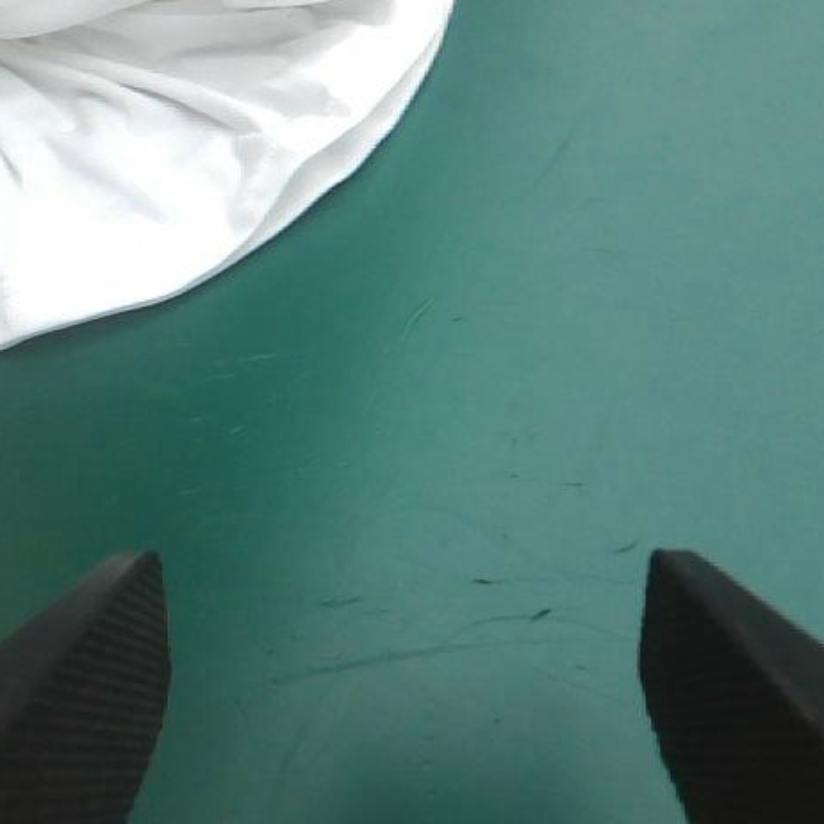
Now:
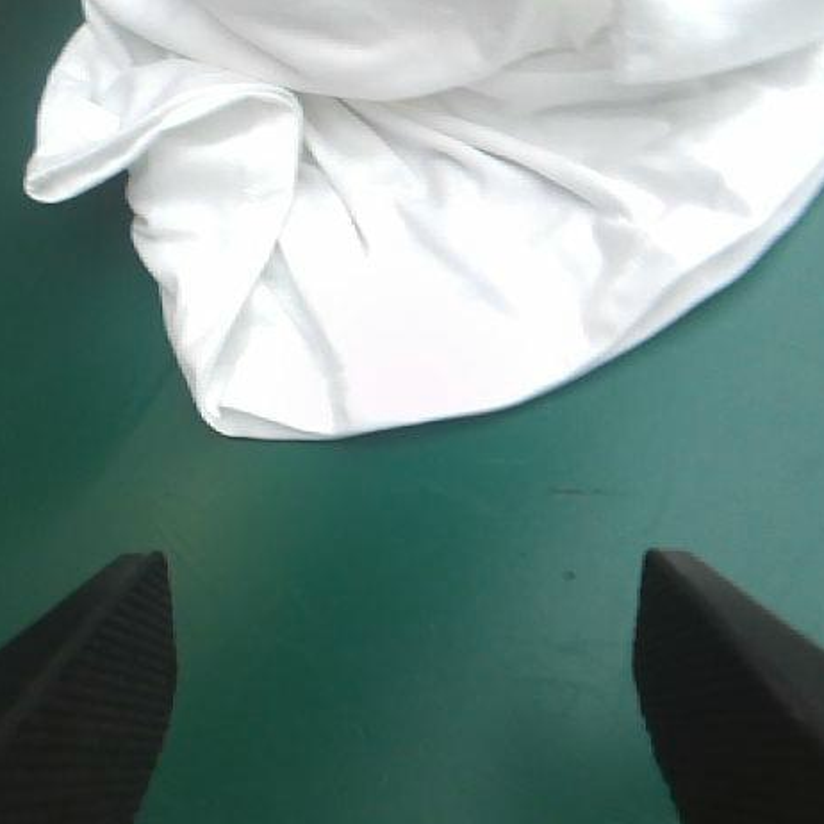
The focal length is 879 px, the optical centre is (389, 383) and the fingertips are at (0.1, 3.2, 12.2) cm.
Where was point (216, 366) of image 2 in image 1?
out of view
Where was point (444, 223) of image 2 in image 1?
[94, 151]
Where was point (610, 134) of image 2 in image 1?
[240, 69]
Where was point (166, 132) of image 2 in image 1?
out of view
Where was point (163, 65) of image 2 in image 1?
out of view
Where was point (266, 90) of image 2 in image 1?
out of view
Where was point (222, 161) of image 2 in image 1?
out of view
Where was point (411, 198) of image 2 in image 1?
[59, 132]
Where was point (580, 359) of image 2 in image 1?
[229, 248]
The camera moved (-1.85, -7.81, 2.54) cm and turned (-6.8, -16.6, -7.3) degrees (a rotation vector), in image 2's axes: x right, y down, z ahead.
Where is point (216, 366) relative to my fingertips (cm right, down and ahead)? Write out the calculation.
In image 1: out of view, so can't triangulate
Depth by eye: about 31.2 cm
Right of the camera = (x - centre x) * depth / focal length = (216 - 389) * 31.2 / 879 = -6.1 cm
Down from the camera = (y - centre y) * depth / focal length = (366 - 383) * 31.2 / 879 = -0.6 cm
Offset = (right, down, depth) - fingertips = (-6.1, -0.6, 31.2) - (0.1, 3.2, 12.2) = (-6.2, -3.8, 19.0) cm
Would the fingertips close on that exact spot? no
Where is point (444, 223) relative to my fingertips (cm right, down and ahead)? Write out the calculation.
In image 1: (94, 151)
Lens distortion: small
Corrected for the turn = (94, 151) rotated by (6.8, 16.6, 7.3) degrees = (390, 29)
Shift in y = 29 - 223 = -194 px
Pixels from centre = 29 - 383 = -354 px
Depth = (focal length * move down - pixels from centre * move ahead) / shift = (879 * (-7.81) - (-354) * 2.54) / (-194) = (-6864.99 - (-899.16)) / (-194) = -5965.83 / (-194) = 30.8 cm
Right of the camera = (x - centre x) * depth / focal length = (444 - 389) * 30.8 / 879 = 1.9 cm
Down from the camera = (y - centre y) * depth / focal length = (223 - 383) * 30.8 / 879 = -5.6 cm
Offset = (right, down, depth) - fingertips = (1.9, -5.6, 30.8) - (0.1, 3.2, 12.2) = (1.8, -8.8, 18.6) cm
Would the fingertips close on that exact spot? no
